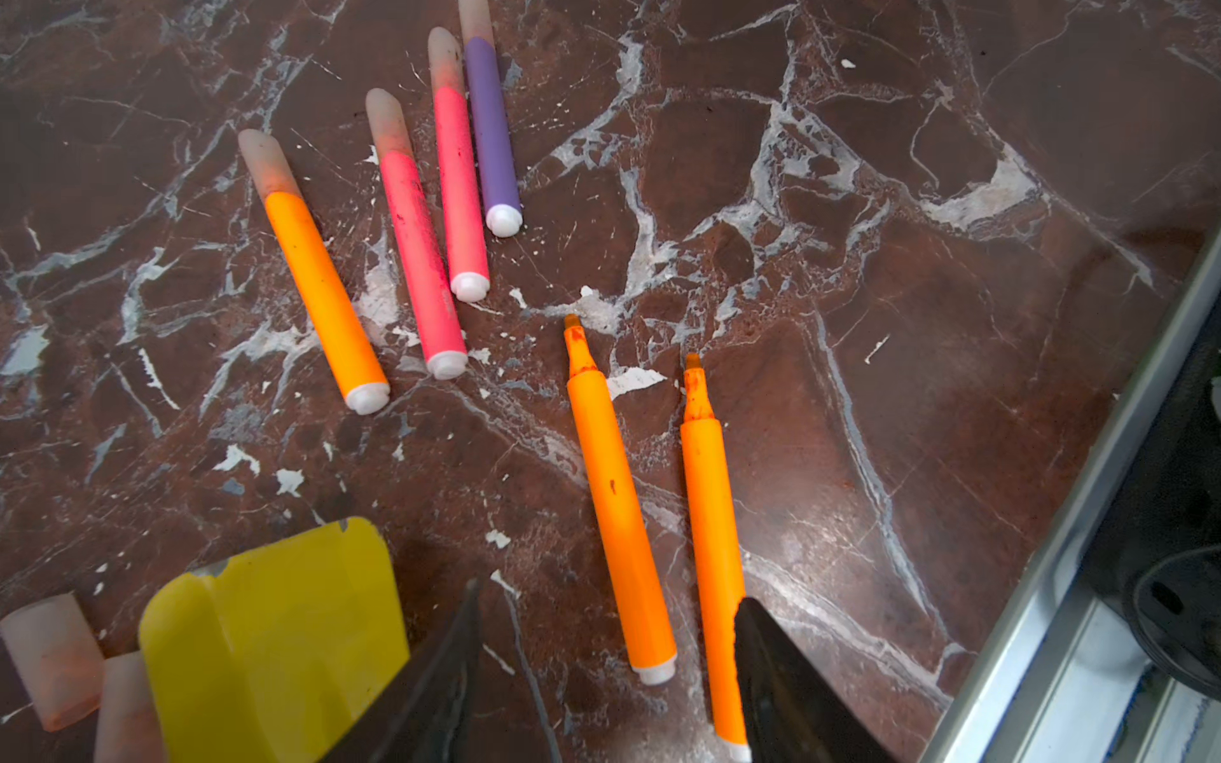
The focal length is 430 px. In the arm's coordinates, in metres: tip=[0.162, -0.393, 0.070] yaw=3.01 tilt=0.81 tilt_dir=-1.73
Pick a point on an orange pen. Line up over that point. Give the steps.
Orange pen: at (617, 504)
Spot straight below the gripper: (600, 595)
Error right in the picture ≈ 0.005 m
Error up in the picture ≈ 0.029 m
Picture right, in the arm's axes = (cos(yaw), sin(yaw)) = (cos(3.01), sin(3.01)) = (-0.991, 0.131)
Picture up, in the arm's axes = (-sin(yaw), cos(yaw)) = (-0.131, -0.991)
Move = error right · picture right + error up · picture up = 0.005 · (-0.991, 0.131) + 0.029 · (-0.131, -0.991) = (-0.009, -0.028) m
Goal = tip + move = (0.162, -0.393) + (-0.009, -0.028) = (0.153, -0.421) m
Distance to move = √((-0.009)² + (-0.028)²) = 0.029 m
Already lined up (within 0.02 m)? 0.029 ≥ 0.02, so no
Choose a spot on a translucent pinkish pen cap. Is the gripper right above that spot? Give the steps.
Translucent pinkish pen cap: at (261, 149)
Spot straight below the gripper: (600, 595)
Error right in the picture ≈ -0.147 m
Error up in the picture ≈ 0.169 m
Picture right, in the arm's axes = (cos(yaw), sin(yaw)) = (cos(3.01), sin(3.01)) = (-0.991, 0.131)
Picture up, in the arm's axes = (-sin(yaw), cos(yaw)) = (-0.131, -0.991)
Move = error right · picture right + error up · picture up = -0.147 · (-0.991, 0.131) + 0.169 · (-0.131, -0.991) = (0.124, -0.187) m
Goal = tip + move = (0.162, -0.393) + (0.124, -0.187) = (0.286, -0.580) m
Distance to move = √(0.124² + (-0.187)²) = 0.224 m
Lined up (within 0.02 m)? 0.224 ≥ 0.02, so no
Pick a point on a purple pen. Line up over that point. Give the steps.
Purple pen: at (498, 181)
Spot straight below the gripper: (600, 595)
Error right in the picture ≈ -0.044 m
Error up in the picture ≈ 0.155 m
Picture right, in the arm's axes = (cos(yaw), sin(yaw)) = (cos(3.01), sin(3.01)) = (-0.991, 0.131)
Picture up, in the arm's axes = (-sin(yaw), cos(yaw)) = (-0.131, -0.991)
Move = error right · picture right + error up · picture up = -0.044 · (-0.991, 0.131) + 0.155 · (-0.131, -0.991) = (0.023, -0.159) m
Goal = tip + move = (0.162, -0.393) + (0.023, -0.159) = (0.185, -0.552) m
Distance to move = √(0.023² + (-0.159)²) = 0.161 m
Already lined up (within 0.02 m)? 0.161 ≥ 0.02, so no
